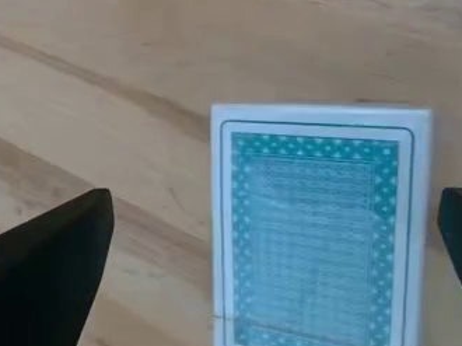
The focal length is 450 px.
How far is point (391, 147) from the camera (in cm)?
12.3
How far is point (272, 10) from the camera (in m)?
0.152
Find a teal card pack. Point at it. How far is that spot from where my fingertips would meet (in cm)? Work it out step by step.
Where the fingertips would meet: at (275, 205), depth ≈ 10.9 cm
Teal card pack: at (321, 167), depth ≈ 13.2 cm
Forward = object depth − fingertip depth = 13.2 − 10.9 = 2.3 cm
Right of the fingertips ≈ 1.6 cm
Down from the fingertips ≈ -0.7 cm
Straight-line distance = √(forward² + right² + down²) = √(2.3² + 1.6² + (-0.7)²) = 2.9 cm
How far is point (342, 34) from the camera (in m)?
0.144
